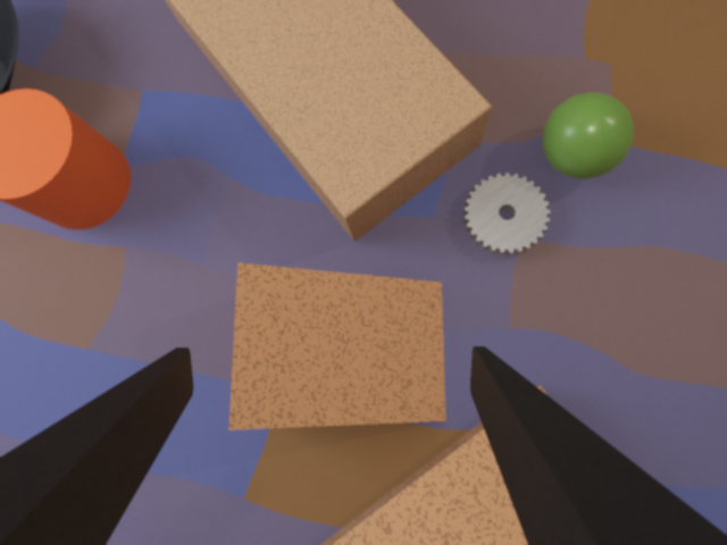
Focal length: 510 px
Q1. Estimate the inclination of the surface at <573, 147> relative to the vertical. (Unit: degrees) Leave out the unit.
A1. 38

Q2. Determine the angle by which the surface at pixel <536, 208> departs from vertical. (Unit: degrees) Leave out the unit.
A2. 90

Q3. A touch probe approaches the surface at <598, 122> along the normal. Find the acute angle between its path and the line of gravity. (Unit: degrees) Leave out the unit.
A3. 9

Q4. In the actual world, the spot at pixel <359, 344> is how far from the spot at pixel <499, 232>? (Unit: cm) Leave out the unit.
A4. 8.8

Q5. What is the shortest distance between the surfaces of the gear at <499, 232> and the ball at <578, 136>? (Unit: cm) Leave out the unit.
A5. 1.1

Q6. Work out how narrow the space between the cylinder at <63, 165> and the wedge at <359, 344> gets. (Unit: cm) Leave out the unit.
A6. 9.6

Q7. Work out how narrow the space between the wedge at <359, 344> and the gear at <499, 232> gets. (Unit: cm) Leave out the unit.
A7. 2.6

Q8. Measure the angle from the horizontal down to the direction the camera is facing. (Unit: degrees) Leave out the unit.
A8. 77

